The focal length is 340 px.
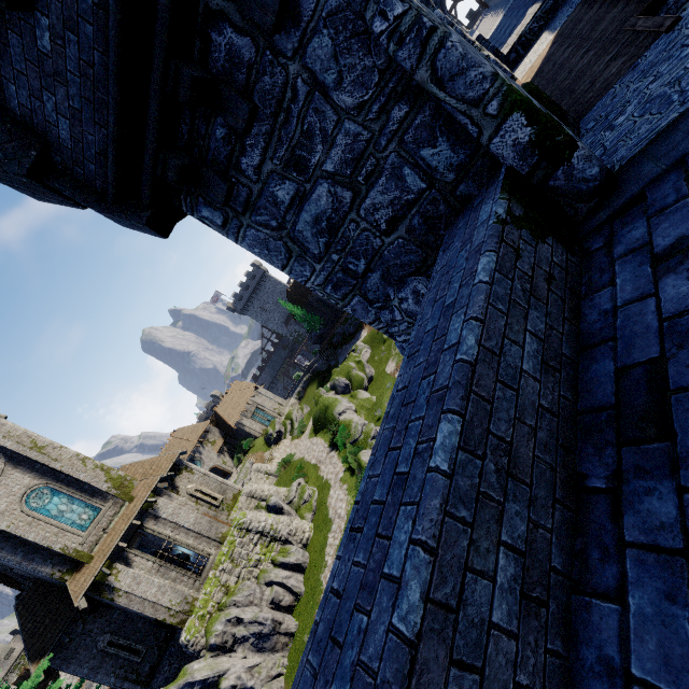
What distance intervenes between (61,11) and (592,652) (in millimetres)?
6437

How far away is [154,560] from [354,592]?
24226 mm

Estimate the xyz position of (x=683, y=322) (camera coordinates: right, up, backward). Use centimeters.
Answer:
(217, 14, -221)

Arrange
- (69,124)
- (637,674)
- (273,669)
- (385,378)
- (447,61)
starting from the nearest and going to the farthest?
(637,674) → (447,61) → (69,124) → (273,669) → (385,378)

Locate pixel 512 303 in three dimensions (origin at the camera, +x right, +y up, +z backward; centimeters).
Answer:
(133, 33, -272)

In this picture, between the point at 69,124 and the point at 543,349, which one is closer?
the point at 543,349

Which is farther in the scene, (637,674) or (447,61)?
(447,61)

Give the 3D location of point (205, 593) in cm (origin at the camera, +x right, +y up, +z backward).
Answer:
(-823, -1472, -2034)

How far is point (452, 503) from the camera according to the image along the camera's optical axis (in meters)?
1.87

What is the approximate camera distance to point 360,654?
1705 millimetres

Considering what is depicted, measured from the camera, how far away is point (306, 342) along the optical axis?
235ft

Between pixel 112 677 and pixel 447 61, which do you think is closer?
pixel 447 61

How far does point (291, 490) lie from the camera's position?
27.4 meters

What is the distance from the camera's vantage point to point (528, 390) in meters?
2.43

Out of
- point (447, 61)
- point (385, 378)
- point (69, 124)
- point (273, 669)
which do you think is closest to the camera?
point (447, 61)

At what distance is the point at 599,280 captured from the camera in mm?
3061

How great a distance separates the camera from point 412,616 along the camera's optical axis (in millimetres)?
1586

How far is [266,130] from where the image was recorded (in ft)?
13.3

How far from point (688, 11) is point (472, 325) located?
493cm

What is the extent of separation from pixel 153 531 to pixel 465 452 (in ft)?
82.6

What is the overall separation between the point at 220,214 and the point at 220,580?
23.4 meters

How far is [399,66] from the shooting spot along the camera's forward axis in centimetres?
338

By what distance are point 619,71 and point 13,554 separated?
94.3ft
